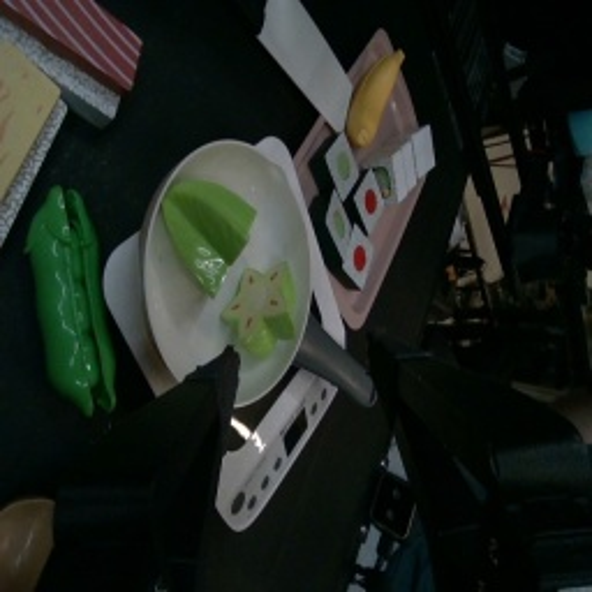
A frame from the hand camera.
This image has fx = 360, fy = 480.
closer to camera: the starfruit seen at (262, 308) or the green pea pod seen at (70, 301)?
The green pea pod.
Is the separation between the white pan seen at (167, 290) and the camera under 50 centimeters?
Yes.
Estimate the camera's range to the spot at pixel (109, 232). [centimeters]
21.8 centimeters.
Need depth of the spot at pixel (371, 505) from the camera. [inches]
16.0 inches.
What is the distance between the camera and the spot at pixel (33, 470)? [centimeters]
19.5 centimeters.
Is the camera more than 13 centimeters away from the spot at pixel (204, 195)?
Yes.
